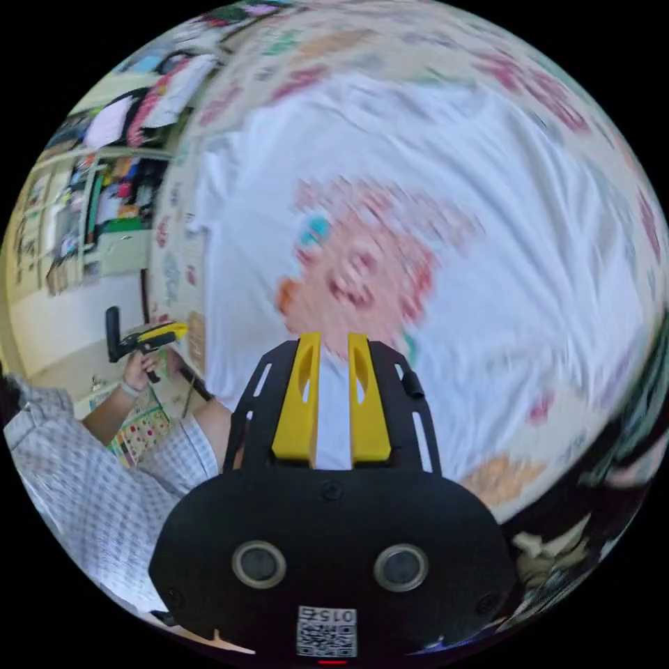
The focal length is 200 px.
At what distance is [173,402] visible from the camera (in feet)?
4.578

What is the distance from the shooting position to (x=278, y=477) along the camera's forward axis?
0.152 ft

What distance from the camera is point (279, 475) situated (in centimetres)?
4.7
